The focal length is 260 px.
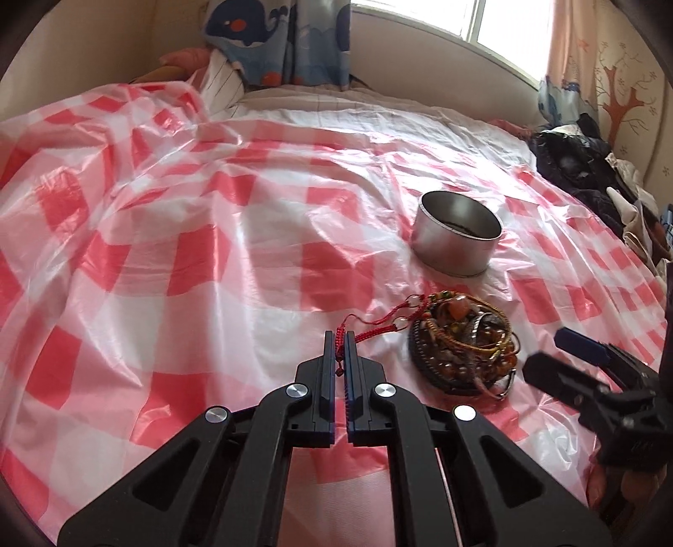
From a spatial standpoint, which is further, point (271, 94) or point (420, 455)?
point (271, 94)

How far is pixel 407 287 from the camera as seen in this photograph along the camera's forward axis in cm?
20.0

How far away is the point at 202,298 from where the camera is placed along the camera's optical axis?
0.146 metres

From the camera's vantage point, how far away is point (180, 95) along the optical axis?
0.362 m

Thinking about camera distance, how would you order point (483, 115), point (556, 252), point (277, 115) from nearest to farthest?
1. point (556, 252)
2. point (277, 115)
3. point (483, 115)

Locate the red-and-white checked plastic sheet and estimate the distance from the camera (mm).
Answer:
(176, 235), 182 mm

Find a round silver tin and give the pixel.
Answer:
[456,234]

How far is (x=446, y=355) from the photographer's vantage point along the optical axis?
5.88 inches

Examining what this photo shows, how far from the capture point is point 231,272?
16.7 cm

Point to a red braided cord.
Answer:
(370,328)

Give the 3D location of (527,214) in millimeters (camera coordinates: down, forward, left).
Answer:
(-104, 352, -337)

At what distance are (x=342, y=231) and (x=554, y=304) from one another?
249mm

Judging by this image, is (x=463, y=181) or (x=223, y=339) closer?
(x=223, y=339)

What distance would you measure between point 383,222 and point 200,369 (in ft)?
0.725

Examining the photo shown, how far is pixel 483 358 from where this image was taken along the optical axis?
143 mm

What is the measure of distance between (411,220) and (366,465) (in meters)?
0.265

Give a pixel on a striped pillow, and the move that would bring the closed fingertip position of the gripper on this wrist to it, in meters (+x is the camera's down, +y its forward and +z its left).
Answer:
(222,80), offset (-0.559, 0.377, 0.302)

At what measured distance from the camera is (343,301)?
0.176 m

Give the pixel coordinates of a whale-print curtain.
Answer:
(277, 38)

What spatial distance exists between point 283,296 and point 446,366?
117 mm

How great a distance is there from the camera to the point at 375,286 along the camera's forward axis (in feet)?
0.620

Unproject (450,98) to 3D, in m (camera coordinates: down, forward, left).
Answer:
(-0.782, 0.878, -0.518)
